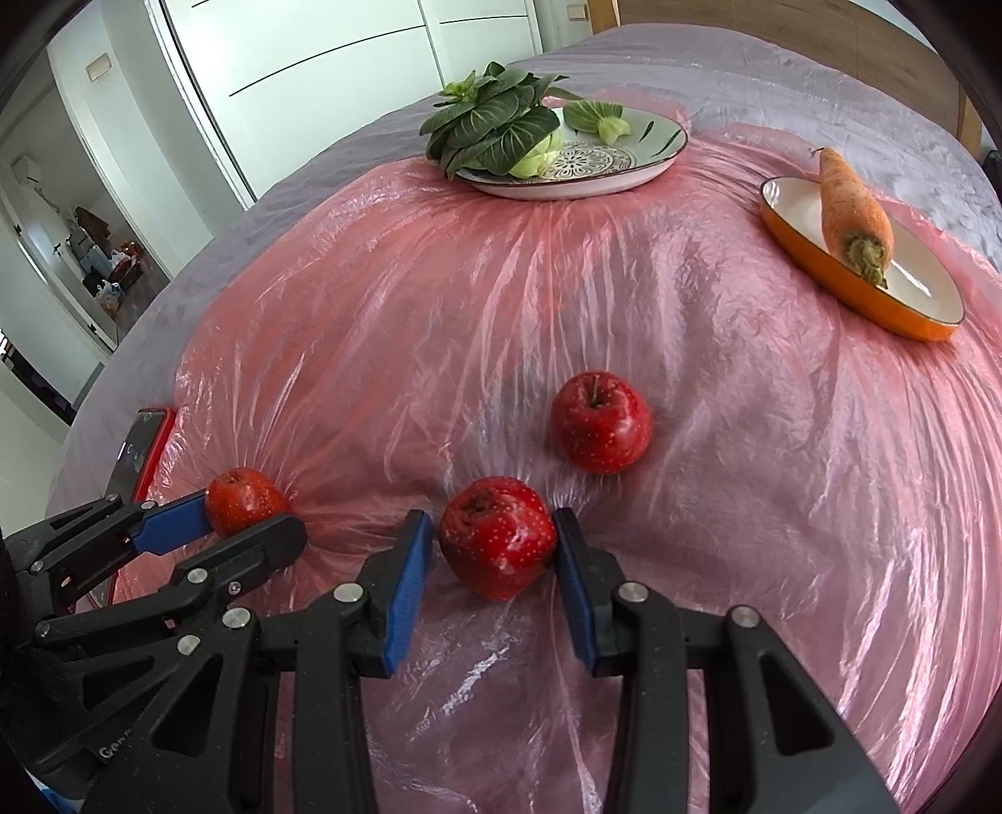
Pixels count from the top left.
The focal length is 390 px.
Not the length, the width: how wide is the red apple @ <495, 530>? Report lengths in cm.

That'd be about 3.2 centimetres.

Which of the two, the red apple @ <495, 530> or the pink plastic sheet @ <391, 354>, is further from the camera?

My answer is the pink plastic sheet.

